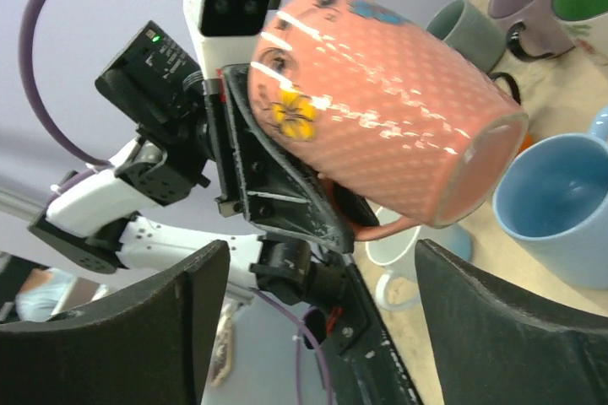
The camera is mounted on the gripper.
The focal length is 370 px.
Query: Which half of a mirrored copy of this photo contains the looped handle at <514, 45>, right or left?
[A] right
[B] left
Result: [B]
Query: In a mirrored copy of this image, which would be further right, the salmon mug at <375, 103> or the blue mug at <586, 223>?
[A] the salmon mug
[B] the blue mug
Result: [A]
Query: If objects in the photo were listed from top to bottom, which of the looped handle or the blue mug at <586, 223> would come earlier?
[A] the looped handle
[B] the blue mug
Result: [A]
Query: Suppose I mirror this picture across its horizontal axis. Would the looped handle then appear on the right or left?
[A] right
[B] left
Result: [A]
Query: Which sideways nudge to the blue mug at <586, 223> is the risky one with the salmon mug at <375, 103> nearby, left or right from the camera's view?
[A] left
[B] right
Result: [A]
